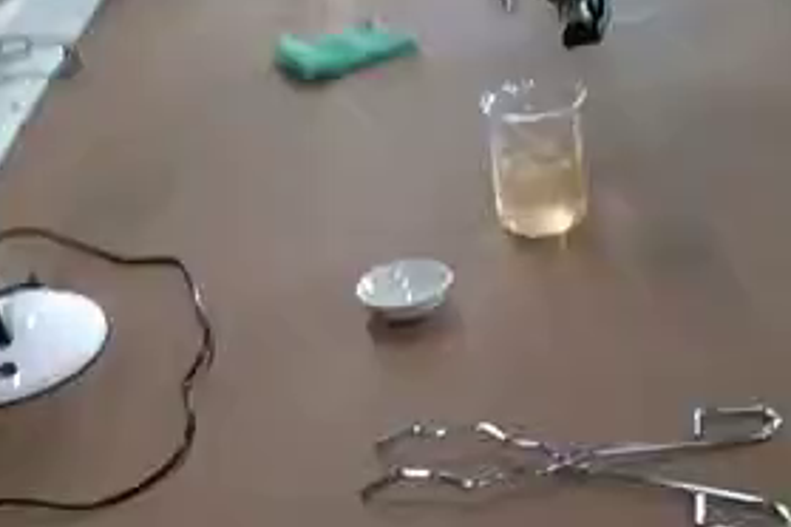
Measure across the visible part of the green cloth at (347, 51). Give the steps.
Physical span ~ 16.2 cm
Edges: (276, 62), (416, 42)
Span in pixels = sqrt((416 - 276)**2 + (62 - 42)**2) = 141 px
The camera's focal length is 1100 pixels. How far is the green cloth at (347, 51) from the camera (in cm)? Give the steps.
Distance = focal length * physical span / span in pixels = 1100 * 16.2 / 141 = 126.4 cm
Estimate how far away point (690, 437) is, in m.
0.617
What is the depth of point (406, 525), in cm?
60.0
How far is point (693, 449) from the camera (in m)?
0.607
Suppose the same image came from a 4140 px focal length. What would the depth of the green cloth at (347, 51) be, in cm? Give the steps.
Distance = focal length * physical span / span in pixels = 4140 * 16.2 / 141 = 475.7 cm
